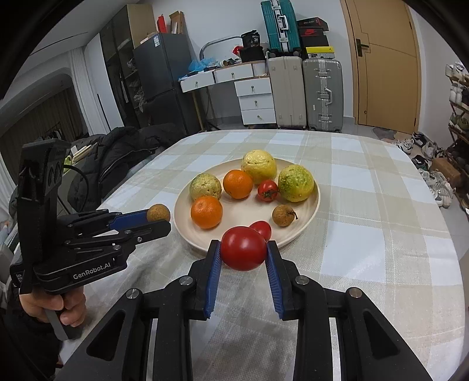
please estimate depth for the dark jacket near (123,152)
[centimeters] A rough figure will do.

approximately 64 centimeters

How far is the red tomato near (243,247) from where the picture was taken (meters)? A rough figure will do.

approximately 0.11 meters

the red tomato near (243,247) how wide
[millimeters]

approximately 29 millimeters

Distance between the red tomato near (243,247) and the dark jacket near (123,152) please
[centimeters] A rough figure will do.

approximately 79 centimeters

